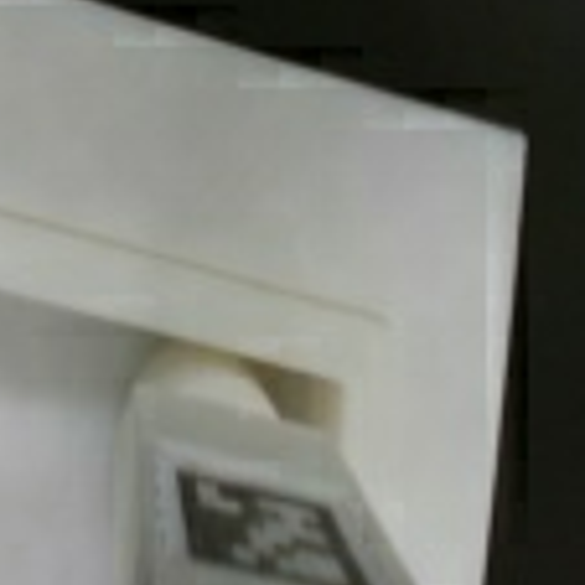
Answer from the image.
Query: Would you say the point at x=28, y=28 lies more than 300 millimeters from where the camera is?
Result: No
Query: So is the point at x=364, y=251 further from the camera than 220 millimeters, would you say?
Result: No
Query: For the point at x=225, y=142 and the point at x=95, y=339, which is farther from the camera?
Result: point at x=95, y=339
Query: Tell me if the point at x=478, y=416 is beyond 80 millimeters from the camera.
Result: Yes
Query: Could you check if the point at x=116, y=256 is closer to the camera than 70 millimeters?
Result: No
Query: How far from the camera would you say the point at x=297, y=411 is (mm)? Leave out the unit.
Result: 136
